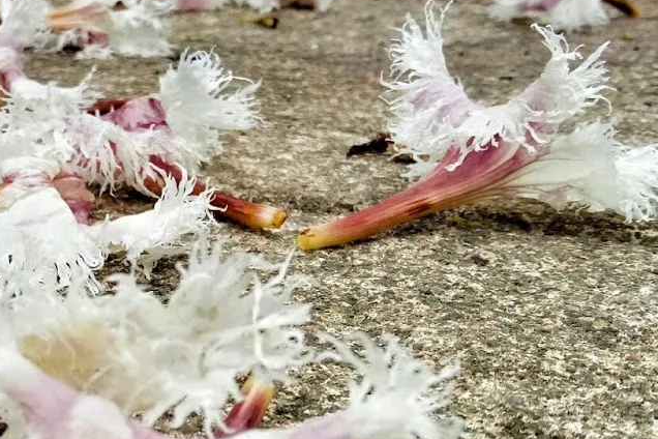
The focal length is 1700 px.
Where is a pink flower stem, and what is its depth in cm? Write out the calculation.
Position in the image: (422, 197)
Edges: (301, 249), (534, 154)
Size in the image = √((534 - 301)² + (249 - 154)²) = 252 px
True size ≈ 3.4 cm
Depth = focal length · true size / size in the image = 1700 · 3.4 / 252 = 22.9 cm
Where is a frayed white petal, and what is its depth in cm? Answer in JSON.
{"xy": [597, 175], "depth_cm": 22.5}
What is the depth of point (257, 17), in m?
0.343
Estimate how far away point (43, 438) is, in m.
0.170
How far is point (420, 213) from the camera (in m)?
0.233
